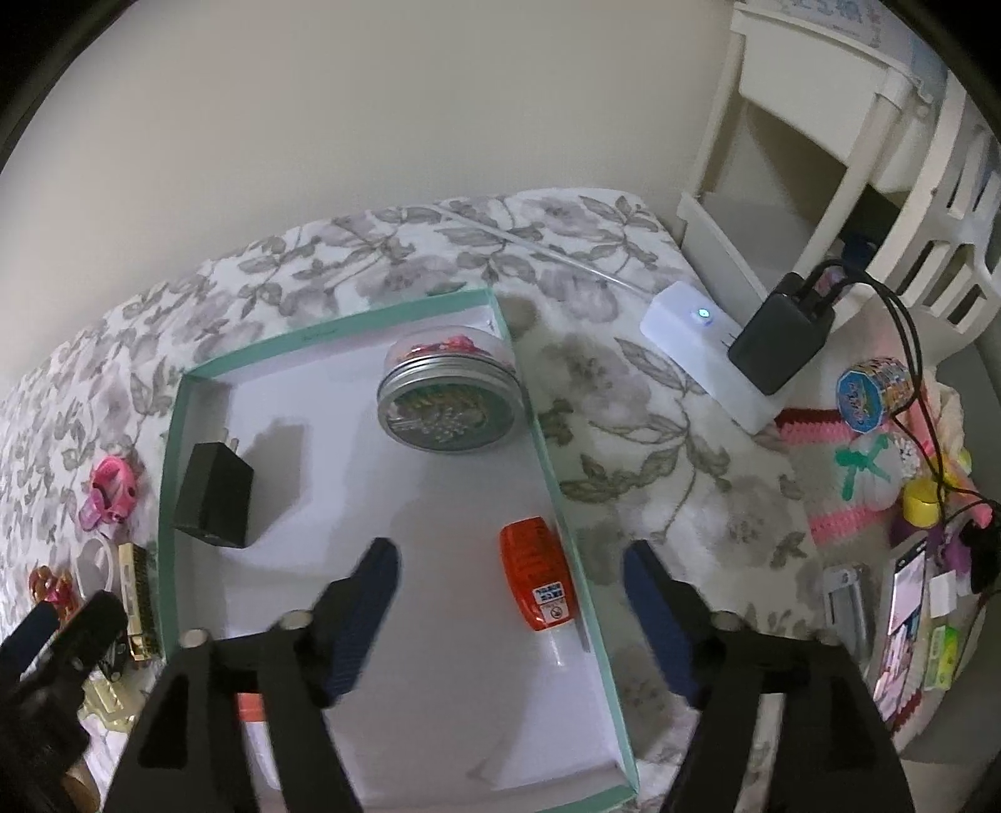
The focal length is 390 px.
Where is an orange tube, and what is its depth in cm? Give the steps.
Pixel: (538, 579)
Opposite edges: (507, 583), (568, 563)
Size in pixels = sqrt((568 - 507)^2 + (583 - 563)^2) = 64 px
True size: about 2.9 cm
Distance from the camera = focal length * true size / size in pixels = 390 * 2.9 / 64 = 17.7 cm
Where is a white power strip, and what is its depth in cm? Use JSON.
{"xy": [707, 351], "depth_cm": 22.1}
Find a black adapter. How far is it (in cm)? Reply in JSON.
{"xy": [779, 344], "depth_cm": 17.3}
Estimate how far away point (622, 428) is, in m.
0.222
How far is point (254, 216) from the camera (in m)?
0.293
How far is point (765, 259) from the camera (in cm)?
44.7
